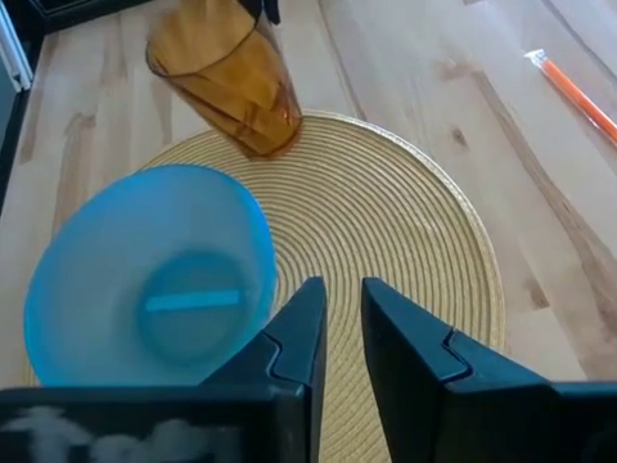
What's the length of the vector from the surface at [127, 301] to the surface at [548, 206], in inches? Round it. I'd say 13 in.
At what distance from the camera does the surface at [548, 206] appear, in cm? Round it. 30 cm.
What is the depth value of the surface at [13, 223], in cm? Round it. It's about 41 cm away.
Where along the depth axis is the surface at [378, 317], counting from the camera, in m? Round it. Somewhere near 0.09 m.
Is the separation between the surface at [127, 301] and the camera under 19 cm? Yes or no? no
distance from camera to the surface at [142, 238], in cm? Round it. It's about 33 cm away.
